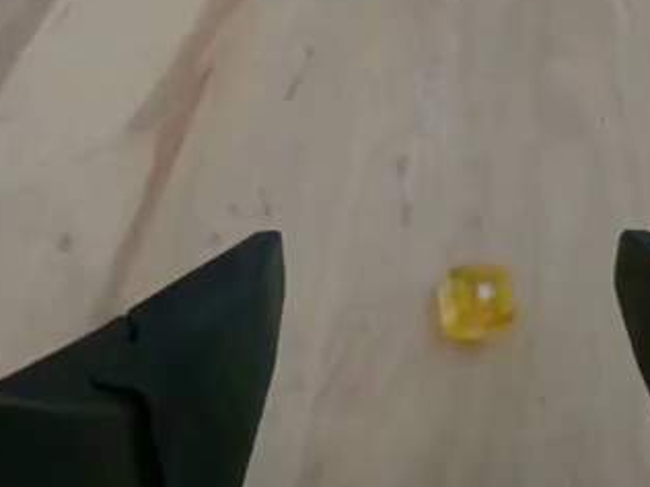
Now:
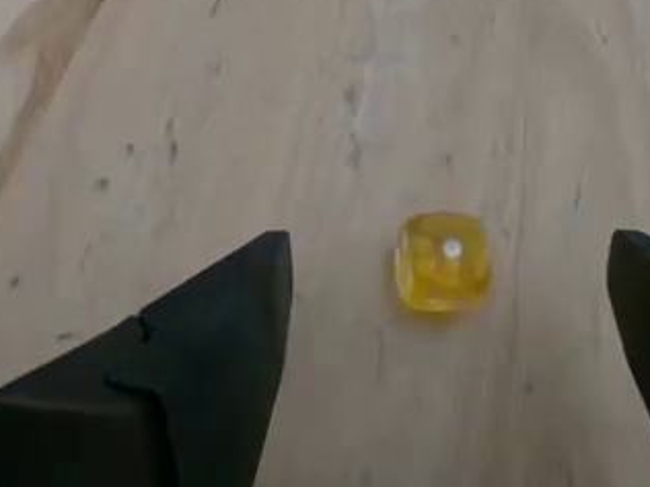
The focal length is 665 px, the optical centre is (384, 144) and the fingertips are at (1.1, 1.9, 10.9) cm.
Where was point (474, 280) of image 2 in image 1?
[501, 315]
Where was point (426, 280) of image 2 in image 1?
[466, 315]
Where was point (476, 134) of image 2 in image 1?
[500, 197]
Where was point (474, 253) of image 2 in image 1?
[501, 293]
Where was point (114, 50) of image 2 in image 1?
[215, 130]
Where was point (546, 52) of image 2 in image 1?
[555, 129]
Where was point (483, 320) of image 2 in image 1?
[509, 346]
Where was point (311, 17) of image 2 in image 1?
[366, 101]
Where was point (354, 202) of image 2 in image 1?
[406, 253]
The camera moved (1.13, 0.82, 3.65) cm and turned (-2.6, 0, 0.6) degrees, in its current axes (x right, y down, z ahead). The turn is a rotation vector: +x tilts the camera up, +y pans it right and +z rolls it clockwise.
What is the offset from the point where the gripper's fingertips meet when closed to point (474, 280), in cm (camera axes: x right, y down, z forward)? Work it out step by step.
Same point in image 1: (501, 315)
Lens distortion: small
Corrected for the turn = (501, 315) rotated by (2.6, 0, -0.6) degrees = (501, 282)
Parallax in x = 501 - 474 = 27 px
Pixels from centre = 501 - 384 = 117 px
Depth = (focal length × move right - pixels from centre × move ahead) / parallax = (665 × 1.13 - 117 × 3.65) / 27 = (751.45 - 427.05) / 27 = 324.4 / 27 = 12.0 cm
Right of the camera = (x - centre x) × depth / focal length = (474 - 384) × 12.0 / 665 = 1.6 cm
Down from the camera = (y - centre y) × depth / focal length = (280 - 144) × 12.0 / 665 = 2.5 cm
Offset = (right, down, depth) - fingertips = (1.6, 2.5, 12.0) - (1.1, 1.9, 10.9) = (0.5, 0.6, 1.1) cm
If I closed now, would that point be between the fingertips? maybe
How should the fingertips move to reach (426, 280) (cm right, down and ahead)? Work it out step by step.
Same point in image 1: (466, 315)
Lens distortion: small
Corrected for the turn = (466, 315) rotated by (2.6, 0, -0.6) degrees = (467, 282)
Parallax in x = 467 - 426 = 41 px
Pixels from centre = 467 - 384 = 83 px
Depth = (focal length × move right - pixels from centre × move ahead) / parallax = (665 × 1.13 - 83 × 3.65) / 41 = (751.45 - 302.95) / 41 = 448.5 / 41 = 10.9 cm
Right of the camera = (x - centre x) × depth / focal length = (426 - 384) × 10.9 / 665 = 0.7 cm
Down from the camera = (y - centre y) × depth / focal length = (280 - 144) × 10.9 / 665 = 2.2 cm
Offset = (right, down, depth) - fingertips = (0.7, 2.2, 10.9) - (1.1, 1.9, 10.9) = (-0.4, 0.3, 0.0) cm
If I closed now, would that point be between the fingertips? yes
